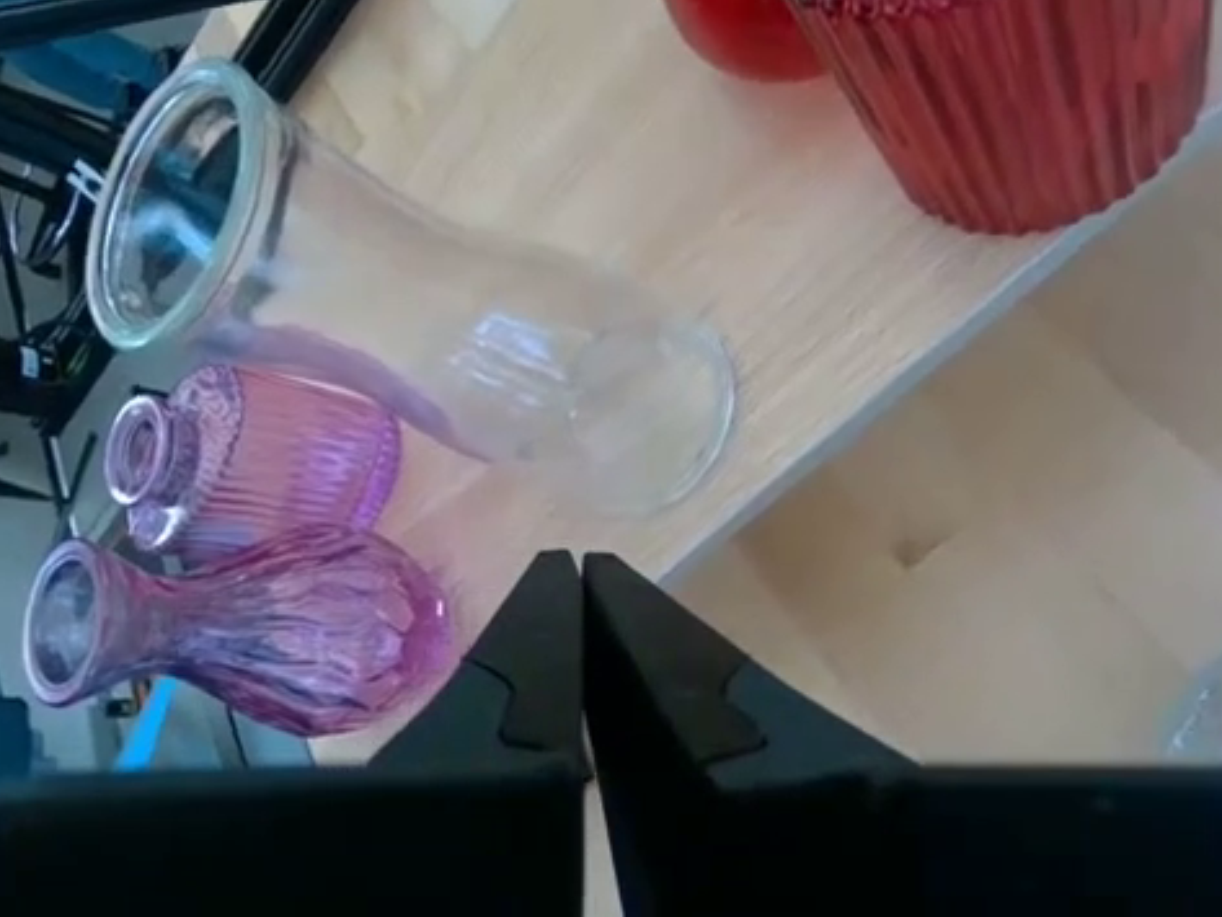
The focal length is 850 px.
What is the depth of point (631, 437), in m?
0.241
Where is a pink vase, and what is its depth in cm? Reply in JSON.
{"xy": [300, 628], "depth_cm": 21.7}
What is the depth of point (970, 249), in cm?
19.2
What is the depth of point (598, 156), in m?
0.266
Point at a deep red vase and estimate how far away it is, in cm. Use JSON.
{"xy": [1024, 89], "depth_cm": 13.2}
